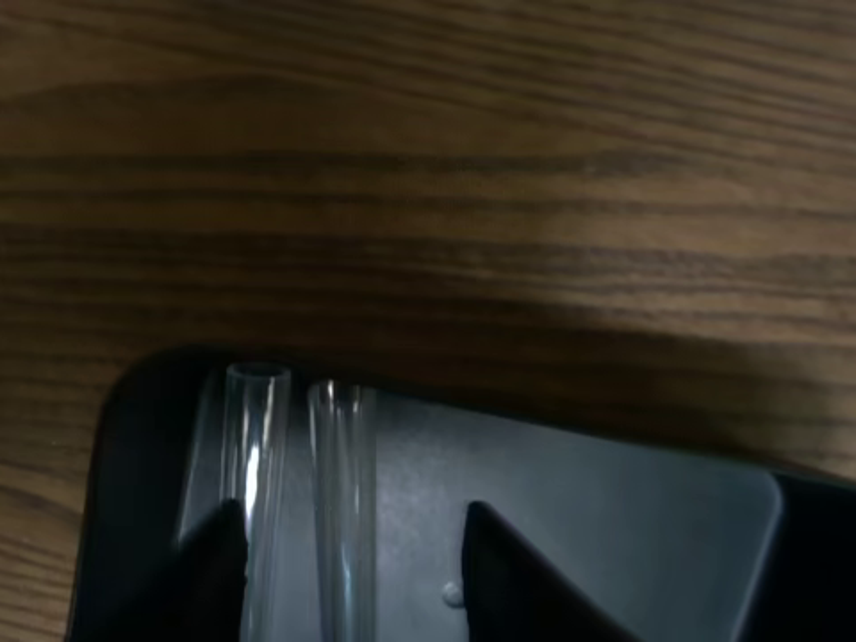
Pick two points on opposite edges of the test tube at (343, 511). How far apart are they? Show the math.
Real size ≈ 1.7 cm
Opposite edges: (316, 512), (374, 510)
Apparent size = √((374 − 316)² + (512 − 510)²) = 58 px
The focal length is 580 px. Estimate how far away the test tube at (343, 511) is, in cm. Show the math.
Depth = focal length × real size / apparent size = 580 × 1.7 / 58 = 17.0 cm
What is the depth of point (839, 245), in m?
0.154
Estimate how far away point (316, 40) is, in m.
0.151
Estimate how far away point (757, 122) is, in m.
0.151
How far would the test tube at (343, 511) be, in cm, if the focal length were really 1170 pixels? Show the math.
Depth = focal length × real size / apparent size = 1170 × 1.7 / 58 = 34.3 cm
